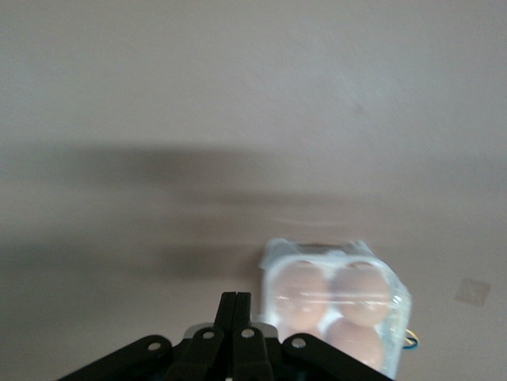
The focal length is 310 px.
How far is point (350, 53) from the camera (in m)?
0.231
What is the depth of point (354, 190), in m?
0.253
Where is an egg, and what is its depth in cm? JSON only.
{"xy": [299, 286], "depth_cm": 22.1}
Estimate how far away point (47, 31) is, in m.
0.216
